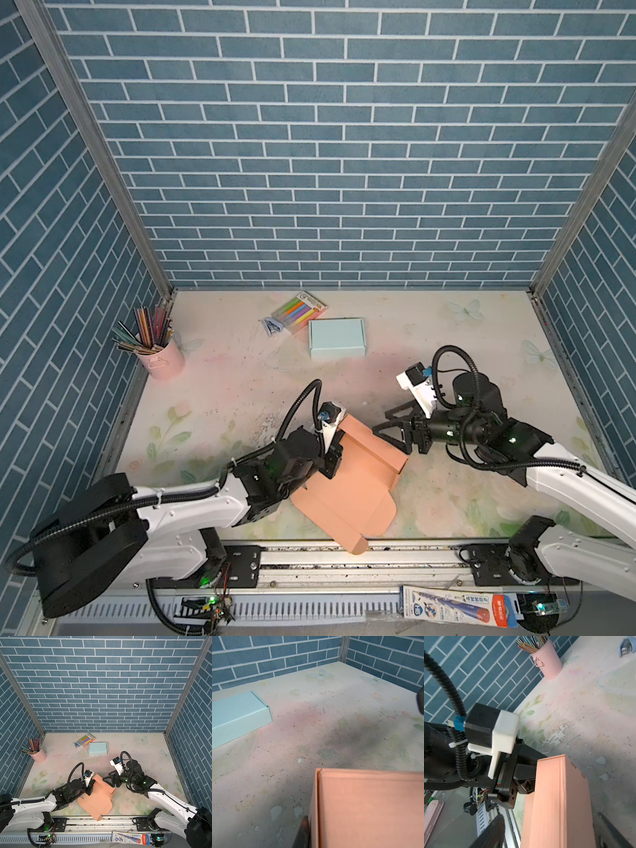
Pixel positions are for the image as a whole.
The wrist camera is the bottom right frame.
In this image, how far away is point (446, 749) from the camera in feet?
0.598

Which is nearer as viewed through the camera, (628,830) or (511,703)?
(628,830)

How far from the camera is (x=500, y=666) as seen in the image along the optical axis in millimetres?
615

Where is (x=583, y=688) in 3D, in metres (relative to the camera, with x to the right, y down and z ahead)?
(0.178, -0.166, 0.414)

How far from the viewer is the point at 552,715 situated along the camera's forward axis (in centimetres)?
45.1

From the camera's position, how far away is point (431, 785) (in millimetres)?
204

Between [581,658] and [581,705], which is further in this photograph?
[581,658]

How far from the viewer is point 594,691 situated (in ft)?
1.229

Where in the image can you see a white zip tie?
[456,744]

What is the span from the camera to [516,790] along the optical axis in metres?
0.203

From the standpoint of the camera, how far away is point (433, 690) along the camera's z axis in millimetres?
577

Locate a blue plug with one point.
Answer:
(458, 723)

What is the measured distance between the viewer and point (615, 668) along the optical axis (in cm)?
36.7

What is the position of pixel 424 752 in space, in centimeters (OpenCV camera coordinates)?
(-11.4, 1.1, 16.2)

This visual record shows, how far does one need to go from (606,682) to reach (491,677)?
1.585ft

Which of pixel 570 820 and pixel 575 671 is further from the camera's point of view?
pixel 575 671

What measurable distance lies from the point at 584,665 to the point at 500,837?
0.551 m

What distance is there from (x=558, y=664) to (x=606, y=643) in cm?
18.5

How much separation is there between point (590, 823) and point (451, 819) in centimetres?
55.7
